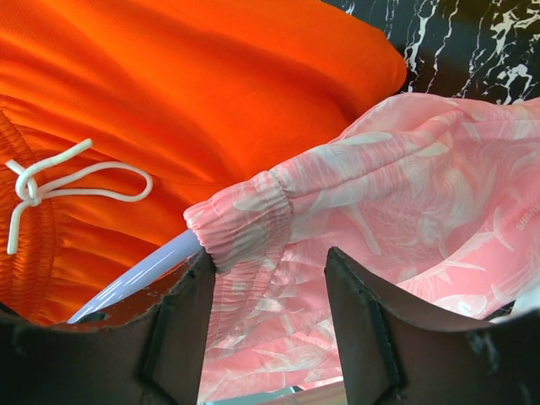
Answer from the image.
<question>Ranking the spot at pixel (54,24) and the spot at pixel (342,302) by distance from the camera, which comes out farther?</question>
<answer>spot at pixel (54,24)</answer>
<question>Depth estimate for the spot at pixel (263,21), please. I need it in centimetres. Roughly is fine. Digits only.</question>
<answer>26</answer>
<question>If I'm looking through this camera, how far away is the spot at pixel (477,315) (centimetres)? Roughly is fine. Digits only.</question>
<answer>31</answer>
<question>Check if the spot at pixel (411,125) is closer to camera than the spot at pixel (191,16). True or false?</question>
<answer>true</answer>
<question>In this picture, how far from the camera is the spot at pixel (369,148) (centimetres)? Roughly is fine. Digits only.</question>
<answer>17</answer>
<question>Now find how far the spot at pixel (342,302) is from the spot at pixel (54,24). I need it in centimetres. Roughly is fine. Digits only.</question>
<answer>27</answer>
